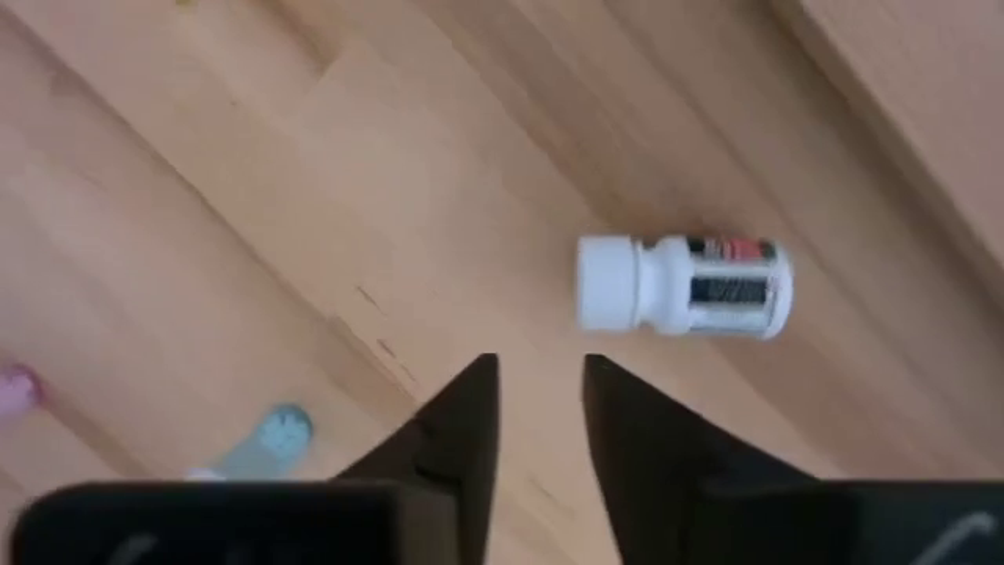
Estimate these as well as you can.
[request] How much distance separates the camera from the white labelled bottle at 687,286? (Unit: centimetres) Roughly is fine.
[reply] From where the picture was taken, the white labelled bottle at 687,286 is about 16cm away.
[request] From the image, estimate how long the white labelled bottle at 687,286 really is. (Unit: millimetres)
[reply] The longest visible dimension of the white labelled bottle at 687,286 is 69mm.
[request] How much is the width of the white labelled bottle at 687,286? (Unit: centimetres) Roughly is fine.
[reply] Measured across, the white labelled bottle at 687,286 comes to 3cm.
